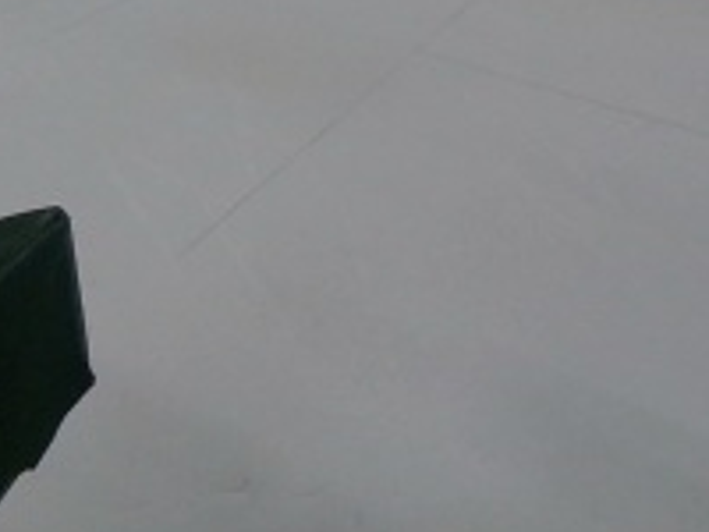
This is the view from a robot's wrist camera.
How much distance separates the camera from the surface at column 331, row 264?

20.0 centimeters

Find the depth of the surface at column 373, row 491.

15.4 centimeters

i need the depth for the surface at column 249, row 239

20.6 centimeters

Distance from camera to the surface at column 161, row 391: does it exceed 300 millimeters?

No

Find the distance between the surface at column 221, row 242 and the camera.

20.5 centimeters

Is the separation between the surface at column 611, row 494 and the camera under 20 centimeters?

Yes

